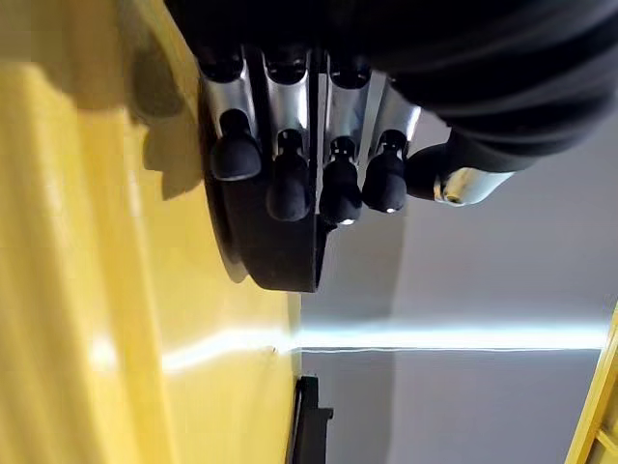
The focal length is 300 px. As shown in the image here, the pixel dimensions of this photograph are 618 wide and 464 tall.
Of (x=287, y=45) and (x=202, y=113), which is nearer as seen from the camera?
(x=287, y=45)

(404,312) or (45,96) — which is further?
(404,312)

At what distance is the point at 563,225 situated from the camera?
81.5 centimetres

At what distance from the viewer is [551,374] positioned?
3.079 feet

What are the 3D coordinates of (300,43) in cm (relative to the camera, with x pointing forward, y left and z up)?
(6.5, 0.3, 4.5)

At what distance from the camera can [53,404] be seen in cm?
8.3

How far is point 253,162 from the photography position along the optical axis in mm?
98

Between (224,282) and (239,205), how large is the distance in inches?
2.03

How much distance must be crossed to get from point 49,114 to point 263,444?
0.290m

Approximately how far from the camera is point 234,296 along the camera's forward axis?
0.594 ft

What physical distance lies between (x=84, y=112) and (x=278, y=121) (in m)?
0.053

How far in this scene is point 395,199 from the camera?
3.93 inches

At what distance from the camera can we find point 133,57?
96 millimetres

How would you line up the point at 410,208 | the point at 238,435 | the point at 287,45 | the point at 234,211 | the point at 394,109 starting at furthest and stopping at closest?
the point at 410,208, the point at 238,435, the point at 234,211, the point at 394,109, the point at 287,45

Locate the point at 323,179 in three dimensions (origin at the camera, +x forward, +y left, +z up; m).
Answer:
(0.106, -0.003, 0.025)

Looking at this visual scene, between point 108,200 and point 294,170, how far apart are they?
0.185 feet

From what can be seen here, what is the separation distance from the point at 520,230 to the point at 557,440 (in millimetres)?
760

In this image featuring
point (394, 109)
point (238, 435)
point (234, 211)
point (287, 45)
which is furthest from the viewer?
point (238, 435)

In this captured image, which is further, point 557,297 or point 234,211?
point 557,297

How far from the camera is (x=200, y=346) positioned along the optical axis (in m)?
0.141

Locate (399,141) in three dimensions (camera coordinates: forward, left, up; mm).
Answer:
(101, -28, 37)

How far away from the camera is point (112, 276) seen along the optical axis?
93 mm

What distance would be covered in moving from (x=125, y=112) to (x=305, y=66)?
6.0cm
